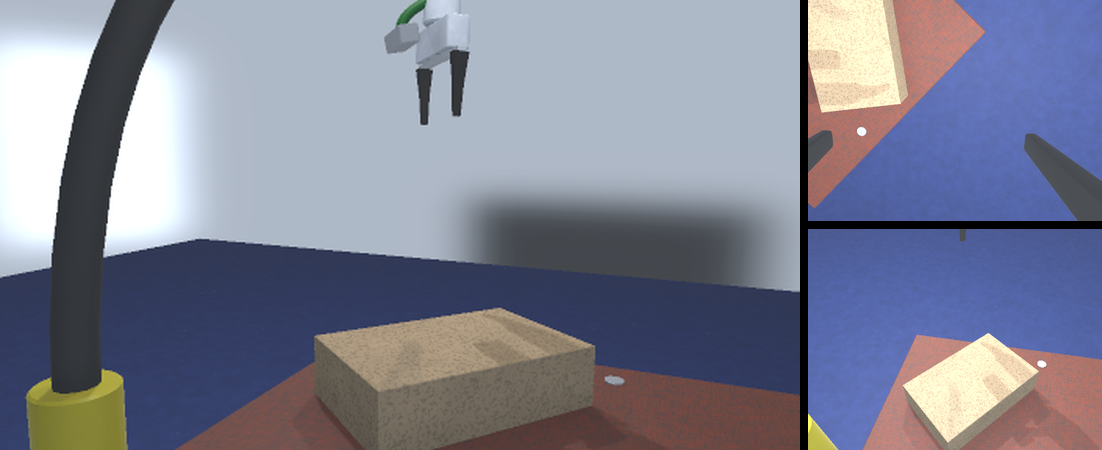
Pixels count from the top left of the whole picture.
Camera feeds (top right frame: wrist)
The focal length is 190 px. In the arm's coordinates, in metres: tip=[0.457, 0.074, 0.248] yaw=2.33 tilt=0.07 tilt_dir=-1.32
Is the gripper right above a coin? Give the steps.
Coin: at (861, 131)
Spot straight below the gripper: (944, 71)
Offset right in the image ≈ -0.195 m
Offset up in the image ≈ -0.147 m
Image right, in the arm's axes = (cos(yaw), sin(yaw)) = (cos(2.33), sin(2.33)) = (-0.688, 0.725)
Image up, in the arm's axes = (-sin(yaw), cos(yaw)) = (-0.725, -0.688)
Move = offset right × image right + offset up × image up = -0.195 × (-0.688, 0.725) + (-0.147) × (-0.725, -0.688) = (0.241, -0.040) m
New position = tip + move = (0.457, 0.074) + (0.241, -0.040) = (0.698, 0.034) m
Length of the move = √(0.241² + (-0.040)²) = 0.244 m
Lined up (within 0.02 m)? 0.244 ≥ 0.02, so no
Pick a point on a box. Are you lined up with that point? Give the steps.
Box: at (850, 35)
Spot straight below the gripper: (944, 71)
Offset right in the image ≈ -0.169 m
Offset up in the image ≈ 0.071 m
Image right, in the arm's axes = (cos(yaw), sin(yaw)) = (cos(2.33), sin(2.33)) = (-0.688, 0.725)
Image up, in the arm's axes = (-sin(yaw), cos(yaw)) = (-0.725, -0.688)
Move = offset right × image right + offset up × image up = -0.169 × (-0.688, 0.725) + 0.071 × (-0.725, -0.688) = (0.065, -0.171) m
New position = tip + move = (0.457, 0.074) + (0.065, -0.171) = (0.522, -0.097) m
Length of the move = √(0.065² + (-0.171)²) = 0.183 m
Lined up (within 0.02 m)? 0.183 ≥ 0.02, so no
